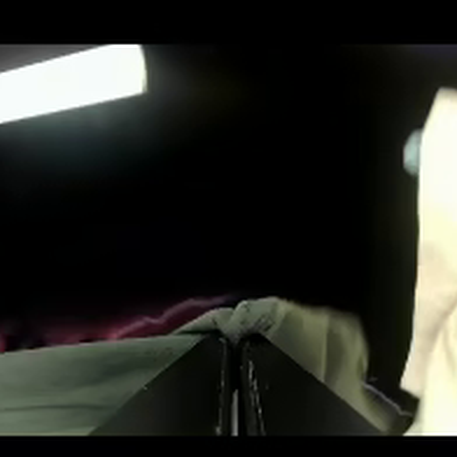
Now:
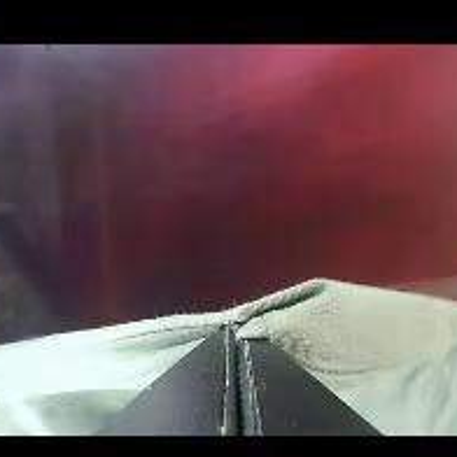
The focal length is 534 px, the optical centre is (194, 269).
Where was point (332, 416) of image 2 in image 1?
on the gripper
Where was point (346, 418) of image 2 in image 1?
on the gripper
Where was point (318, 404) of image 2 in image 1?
on the gripper
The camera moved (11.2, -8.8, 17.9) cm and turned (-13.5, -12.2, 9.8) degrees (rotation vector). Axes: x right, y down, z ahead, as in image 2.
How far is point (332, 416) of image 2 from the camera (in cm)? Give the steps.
Same point in image 1: it moves with the camera, so can't triangulate
Estimated depth: about 10.9 cm
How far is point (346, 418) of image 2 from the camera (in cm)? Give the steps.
Same point in image 1: it moves with the camera, so can't triangulate
Estimated depth: about 10.9 cm
